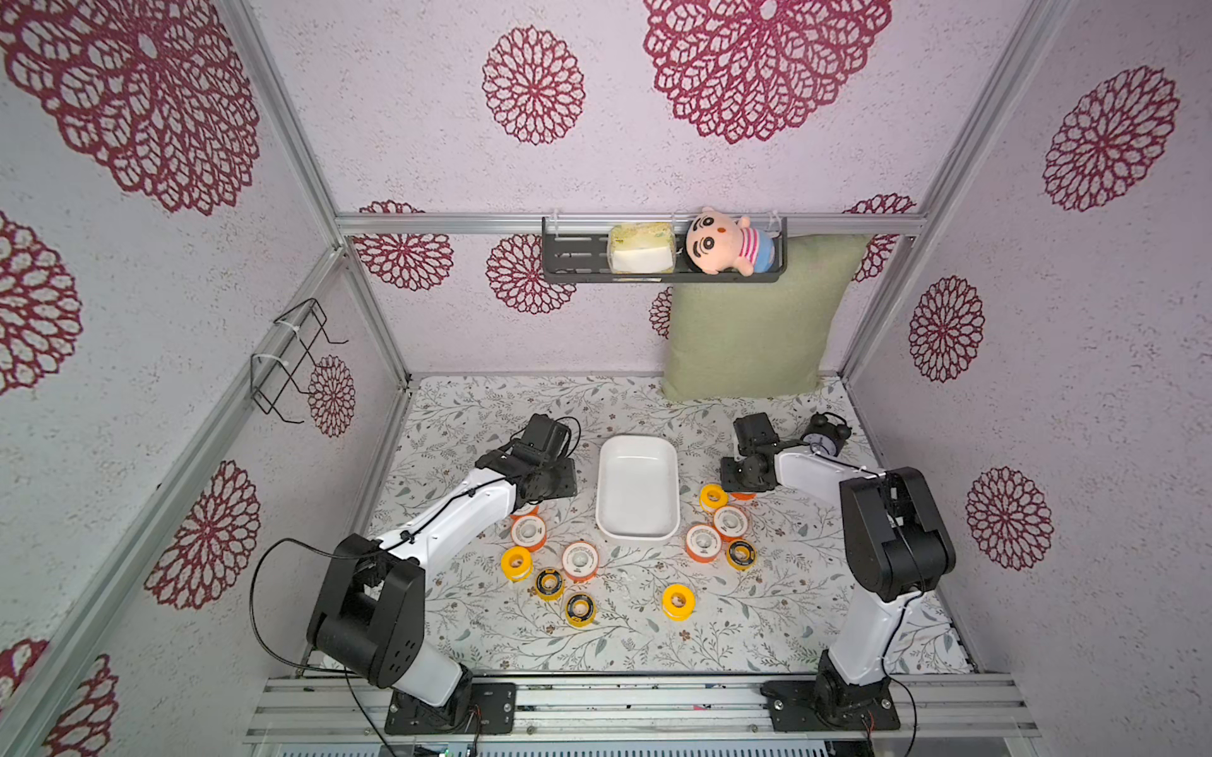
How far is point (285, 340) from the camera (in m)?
0.782
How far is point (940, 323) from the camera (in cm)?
95.1
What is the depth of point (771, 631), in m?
0.834
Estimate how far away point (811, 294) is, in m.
0.983
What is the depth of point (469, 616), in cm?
85.3
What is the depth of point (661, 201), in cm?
94.8
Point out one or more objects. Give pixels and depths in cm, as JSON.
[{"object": "green white tissue pack", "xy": [634, 249], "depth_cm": 92.2}, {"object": "green linen pillow", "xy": [725, 338], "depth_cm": 103.2}, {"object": "cartoon boy plush doll", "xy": [717, 243], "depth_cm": 85.8}]
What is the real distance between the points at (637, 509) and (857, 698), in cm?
47.7
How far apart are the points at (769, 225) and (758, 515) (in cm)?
59.0
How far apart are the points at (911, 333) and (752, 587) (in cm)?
67.0
